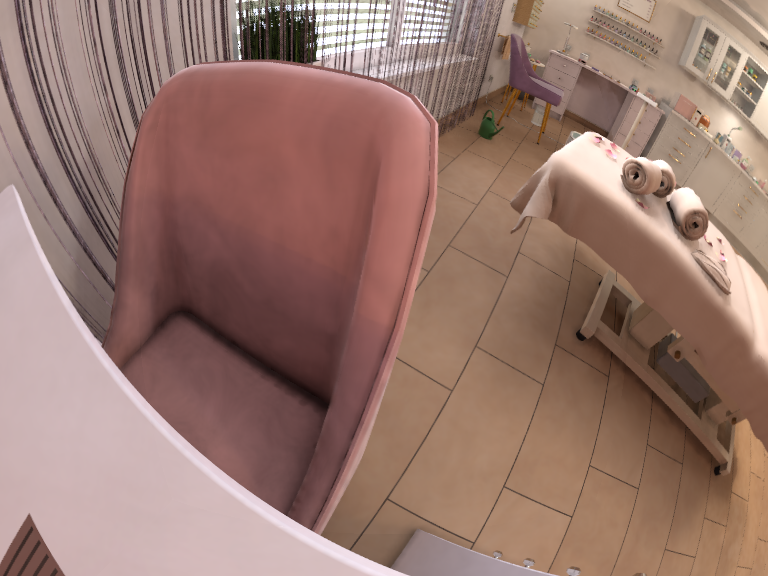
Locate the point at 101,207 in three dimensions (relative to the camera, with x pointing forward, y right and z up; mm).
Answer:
(519, -679, 194)

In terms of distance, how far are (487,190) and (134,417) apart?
6.127 feet

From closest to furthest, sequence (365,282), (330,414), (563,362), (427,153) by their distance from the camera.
(427,153), (365,282), (330,414), (563,362)

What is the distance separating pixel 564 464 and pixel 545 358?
411 mm

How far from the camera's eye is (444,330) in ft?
3.613

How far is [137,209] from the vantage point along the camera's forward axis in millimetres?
319

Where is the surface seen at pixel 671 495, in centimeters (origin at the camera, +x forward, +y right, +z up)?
(69.7, 120.2, -86.8)

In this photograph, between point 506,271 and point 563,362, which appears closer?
point 563,362

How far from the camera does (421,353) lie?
1036 mm

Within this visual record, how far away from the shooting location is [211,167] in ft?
0.929

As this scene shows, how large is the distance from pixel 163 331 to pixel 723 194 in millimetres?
4913

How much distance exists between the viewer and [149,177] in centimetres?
30.8

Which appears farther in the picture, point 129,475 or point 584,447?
point 584,447

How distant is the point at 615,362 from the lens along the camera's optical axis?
3.552 ft

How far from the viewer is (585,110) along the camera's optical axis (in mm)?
3067

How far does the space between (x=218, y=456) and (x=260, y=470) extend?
0.206 feet

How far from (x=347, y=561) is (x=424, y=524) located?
0.836m

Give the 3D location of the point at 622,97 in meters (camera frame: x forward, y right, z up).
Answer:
(2.630, 3.024, 2.415)

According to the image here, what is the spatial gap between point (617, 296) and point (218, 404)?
1644mm

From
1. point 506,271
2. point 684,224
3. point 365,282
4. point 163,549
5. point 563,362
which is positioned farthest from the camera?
point 506,271

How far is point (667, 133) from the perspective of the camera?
2.197 metres

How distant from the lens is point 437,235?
1.403 meters

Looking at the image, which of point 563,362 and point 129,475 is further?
point 563,362
